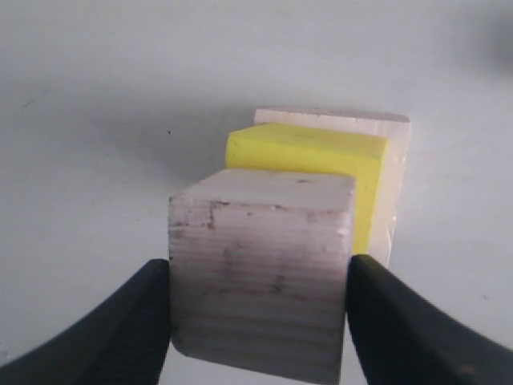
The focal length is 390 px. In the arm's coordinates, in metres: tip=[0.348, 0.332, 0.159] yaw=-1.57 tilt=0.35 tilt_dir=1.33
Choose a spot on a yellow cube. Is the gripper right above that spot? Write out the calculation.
Yellow cube: pixel (273, 146)
Where the gripper would land: (260, 287)
Gap right in the image: about -0.010 m (as if seen from straight overhead; perspective puts the point's pixel right of the landing spot)
Gap up in the image: about 0.036 m
Image right, in the arm's axes = (cos(yaw), sin(yaw)) = (cos(-1.57), sin(-1.57)) = (0.001, -1.000)
Image up, in the arm's axes = (-sin(yaw), cos(yaw)) = (1.000, 0.001)
Move = gap right * image right + gap up * image up = -0.010 * (0.001, -1.000) + 0.036 * (1.000, 0.001) = (0.036, 0.010) m
Goal = tip + move = (0.348, 0.332) + (0.036, 0.010) = (0.384, 0.342) m
Distance to move = sqrt(0.036^2 + 0.010^2) = 0.037 m
Lined up (within 0.02 m)? 0.037 >= 0.02, so no
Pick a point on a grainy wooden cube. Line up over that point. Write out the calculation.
Grainy wooden cube: pixel (260, 238)
Where the gripper would land: (260, 287)
Gap right in the image: about 0.003 m
Gap up in the image: about 0.022 m
Image right, in the arm's axes = (cos(yaw), sin(yaw)) = (cos(-1.57), sin(-1.57)) = (0.001, -1.000)
Image up, in the arm's axes = (-sin(yaw), cos(yaw)) = (1.000, 0.001)
Move = gap right * image right + gap up * image up = 0.003 * (0.001, -1.000) + 0.022 * (1.000, 0.001) = (0.022, -0.003) m
Goal = tip + move = (0.348, 0.332) + (0.022, -0.003) = (0.370, 0.329) m
Distance to move = sqrt(0.022^2 + (-0.003)^2) = 0.022 m
Already lined up (within 0.02 m)? 0.022 >= 0.02, so no
